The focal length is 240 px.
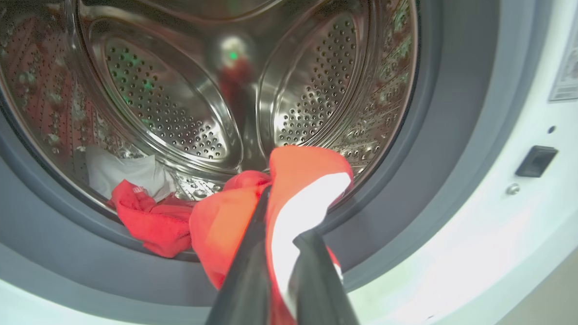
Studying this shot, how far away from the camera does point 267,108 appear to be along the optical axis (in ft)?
1.518

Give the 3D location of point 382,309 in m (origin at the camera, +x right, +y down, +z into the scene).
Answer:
(0.086, 0.136, 0.212)

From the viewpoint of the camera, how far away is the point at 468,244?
0.185 meters

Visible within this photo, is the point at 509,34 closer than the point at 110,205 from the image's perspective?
Yes

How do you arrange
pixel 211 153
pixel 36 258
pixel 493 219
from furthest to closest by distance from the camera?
1. pixel 211 153
2. pixel 493 219
3. pixel 36 258

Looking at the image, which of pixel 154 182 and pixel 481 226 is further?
pixel 154 182

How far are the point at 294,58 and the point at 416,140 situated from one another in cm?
31.8

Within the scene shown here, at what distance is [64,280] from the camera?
5.67 inches

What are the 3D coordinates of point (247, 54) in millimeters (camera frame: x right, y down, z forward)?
(-71, -187, 412)

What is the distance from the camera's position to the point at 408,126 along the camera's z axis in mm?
179

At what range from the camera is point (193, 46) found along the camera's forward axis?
1.324 feet

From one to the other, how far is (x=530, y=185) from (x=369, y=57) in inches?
13.38

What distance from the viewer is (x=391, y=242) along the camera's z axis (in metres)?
0.170

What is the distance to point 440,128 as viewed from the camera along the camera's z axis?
0.495 ft

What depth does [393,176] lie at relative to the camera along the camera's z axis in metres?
0.187

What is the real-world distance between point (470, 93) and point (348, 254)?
0.140m

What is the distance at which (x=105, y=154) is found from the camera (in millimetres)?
342

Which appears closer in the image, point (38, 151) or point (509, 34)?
point (509, 34)

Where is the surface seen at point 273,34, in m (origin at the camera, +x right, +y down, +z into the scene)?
(-0.025, -0.213, 0.398)

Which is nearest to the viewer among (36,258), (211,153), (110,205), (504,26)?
(504,26)

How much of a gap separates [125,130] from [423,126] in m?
0.511

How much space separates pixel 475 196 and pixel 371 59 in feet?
1.103
